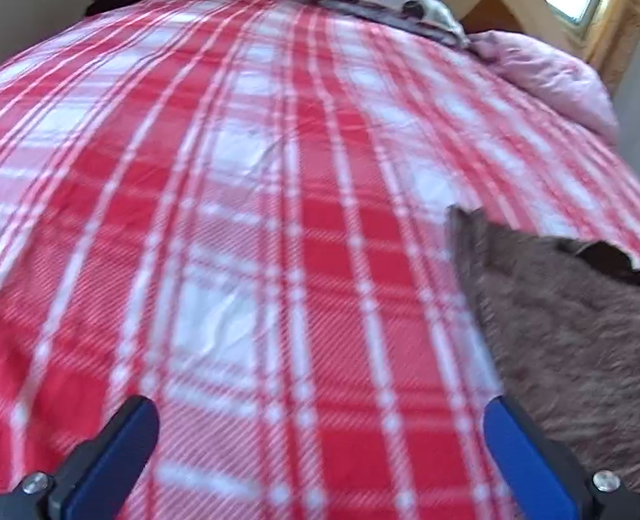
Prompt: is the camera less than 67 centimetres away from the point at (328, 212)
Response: yep

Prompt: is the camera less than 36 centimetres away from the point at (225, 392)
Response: yep

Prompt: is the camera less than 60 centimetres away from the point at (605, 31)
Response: nope

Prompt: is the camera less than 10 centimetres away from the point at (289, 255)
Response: nope

